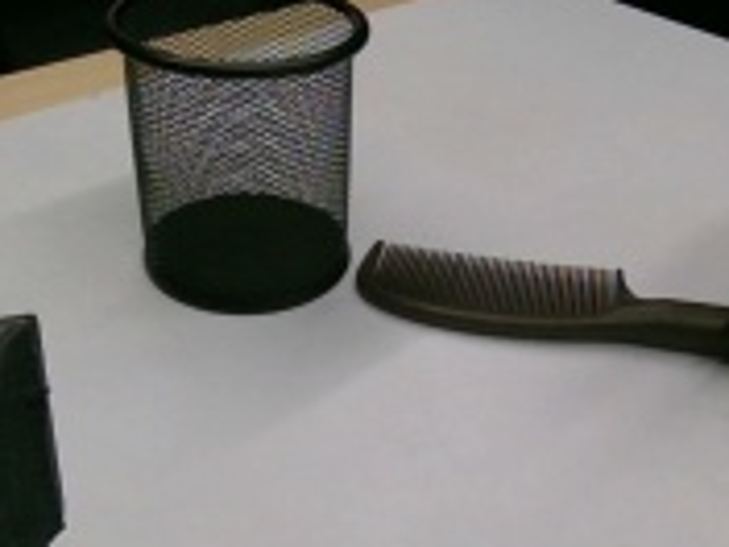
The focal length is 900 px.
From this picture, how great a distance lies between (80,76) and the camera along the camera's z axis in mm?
570

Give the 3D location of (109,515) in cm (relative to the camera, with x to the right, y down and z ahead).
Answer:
(-7.4, 7.1, 26.4)

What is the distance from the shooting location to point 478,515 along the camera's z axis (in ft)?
0.878

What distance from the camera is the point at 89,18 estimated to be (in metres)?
1.198

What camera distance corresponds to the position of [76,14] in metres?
1.204

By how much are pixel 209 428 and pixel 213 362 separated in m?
0.034

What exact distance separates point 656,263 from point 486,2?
34.4 centimetres

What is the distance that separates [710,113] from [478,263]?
23.9 cm

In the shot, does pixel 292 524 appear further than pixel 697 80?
No

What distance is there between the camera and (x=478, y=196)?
1.412 ft

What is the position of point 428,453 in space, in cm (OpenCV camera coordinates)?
(2.1, 5.9, 28.9)

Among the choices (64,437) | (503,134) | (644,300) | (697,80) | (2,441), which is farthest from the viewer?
(697,80)

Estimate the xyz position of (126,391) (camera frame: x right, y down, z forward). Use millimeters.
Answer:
(-80, 41, 310)

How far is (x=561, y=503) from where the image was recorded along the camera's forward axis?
0.273m

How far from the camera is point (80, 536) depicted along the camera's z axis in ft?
0.847

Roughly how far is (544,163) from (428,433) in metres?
0.211

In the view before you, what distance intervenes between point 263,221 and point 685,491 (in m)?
0.171

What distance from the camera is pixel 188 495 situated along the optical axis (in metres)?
0.272

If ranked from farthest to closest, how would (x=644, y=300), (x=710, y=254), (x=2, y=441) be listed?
(x=710, y=254) > (x=644, y=300) > (x=2, y=441)

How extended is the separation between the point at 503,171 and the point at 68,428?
0.250m

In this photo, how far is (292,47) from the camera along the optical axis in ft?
1.184

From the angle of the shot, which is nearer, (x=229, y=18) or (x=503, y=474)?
(x=503, y=474)

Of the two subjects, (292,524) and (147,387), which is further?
(147,387)
